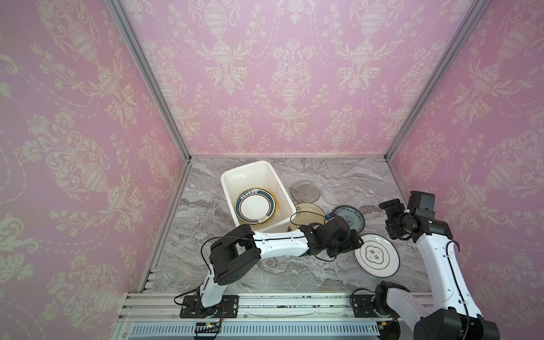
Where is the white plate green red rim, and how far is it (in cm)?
(255, 206), 98.3 cm
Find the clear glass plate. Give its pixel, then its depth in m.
(303, 191), 1.082 m
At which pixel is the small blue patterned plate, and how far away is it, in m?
(356, 220), 0.974 m
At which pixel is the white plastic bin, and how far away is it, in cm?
(259, 199), 99.8 cm
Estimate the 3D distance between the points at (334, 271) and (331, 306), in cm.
12.5
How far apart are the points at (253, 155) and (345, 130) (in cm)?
54.3
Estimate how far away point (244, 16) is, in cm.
74.9
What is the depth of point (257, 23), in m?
0.762
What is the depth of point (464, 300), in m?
0.408
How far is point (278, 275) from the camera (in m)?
0.827
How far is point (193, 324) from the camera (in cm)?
72.7
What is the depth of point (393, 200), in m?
0.739
